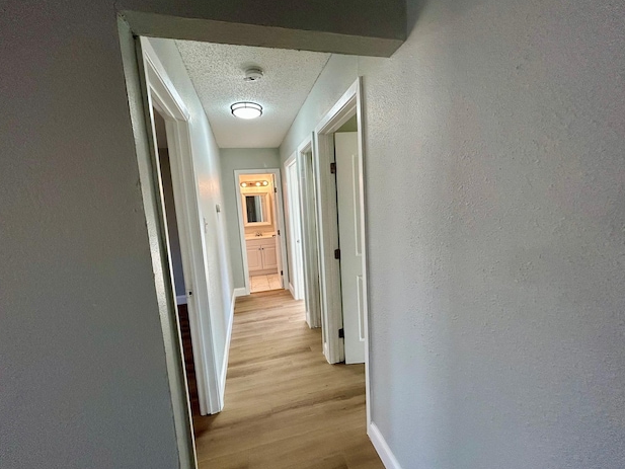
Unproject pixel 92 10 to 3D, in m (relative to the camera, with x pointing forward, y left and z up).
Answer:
(0.69, 0.57, 0.58)

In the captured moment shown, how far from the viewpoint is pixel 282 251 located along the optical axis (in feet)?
14.4

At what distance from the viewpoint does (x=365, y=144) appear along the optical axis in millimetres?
1290

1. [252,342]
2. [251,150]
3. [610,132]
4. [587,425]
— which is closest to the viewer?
[610,132]

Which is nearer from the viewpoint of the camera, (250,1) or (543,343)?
(543,343)

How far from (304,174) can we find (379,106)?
5.29ft

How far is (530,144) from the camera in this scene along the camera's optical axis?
1.88 ft

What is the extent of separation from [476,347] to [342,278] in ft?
4.69

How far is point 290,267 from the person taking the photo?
423 centimetres

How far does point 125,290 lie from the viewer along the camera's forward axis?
768mm

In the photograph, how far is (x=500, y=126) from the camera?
0.63 m

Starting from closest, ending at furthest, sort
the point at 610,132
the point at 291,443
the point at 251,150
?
the point at 610,132
the point at 291,443
the point at 251,150

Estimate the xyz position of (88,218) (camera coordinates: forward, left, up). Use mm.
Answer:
(729, 626, 44)

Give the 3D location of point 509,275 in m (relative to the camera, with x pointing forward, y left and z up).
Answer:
(0.65, -0.49, -0.10)

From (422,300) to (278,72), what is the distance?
1670 millimetres

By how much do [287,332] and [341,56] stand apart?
8.42ft

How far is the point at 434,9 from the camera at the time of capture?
0.81 metres

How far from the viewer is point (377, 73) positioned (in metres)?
1.13

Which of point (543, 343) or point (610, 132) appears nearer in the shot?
point (610, 132)

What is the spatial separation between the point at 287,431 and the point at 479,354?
1.42 m

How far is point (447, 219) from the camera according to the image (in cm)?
83

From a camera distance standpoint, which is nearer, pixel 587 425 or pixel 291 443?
pixel 587 425

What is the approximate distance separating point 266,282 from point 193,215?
11.3ft
